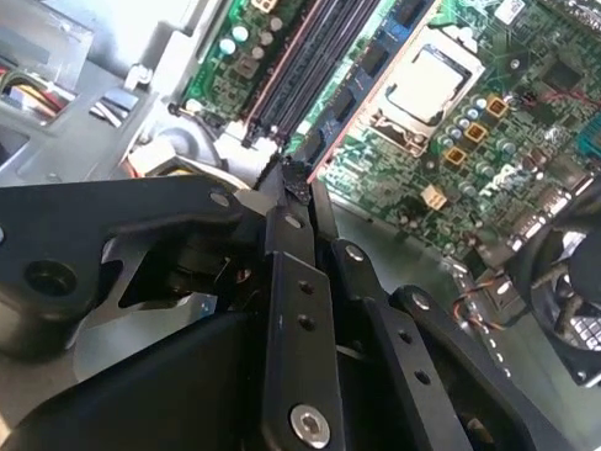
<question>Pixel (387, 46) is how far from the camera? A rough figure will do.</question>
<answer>16 cm.</answer>
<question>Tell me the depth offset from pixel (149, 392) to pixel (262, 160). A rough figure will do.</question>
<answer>26 cm.</answer>
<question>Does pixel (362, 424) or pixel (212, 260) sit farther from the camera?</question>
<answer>Pixel (212, 260).</answer>
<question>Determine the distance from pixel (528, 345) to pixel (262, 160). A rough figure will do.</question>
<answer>20 cm.</answer>
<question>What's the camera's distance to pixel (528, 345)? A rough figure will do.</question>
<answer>29 cm.</answer>
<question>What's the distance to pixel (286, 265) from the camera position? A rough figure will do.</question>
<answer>10 cm.</answer>
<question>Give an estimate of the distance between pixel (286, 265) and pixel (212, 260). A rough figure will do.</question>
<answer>2 cm.</answer>
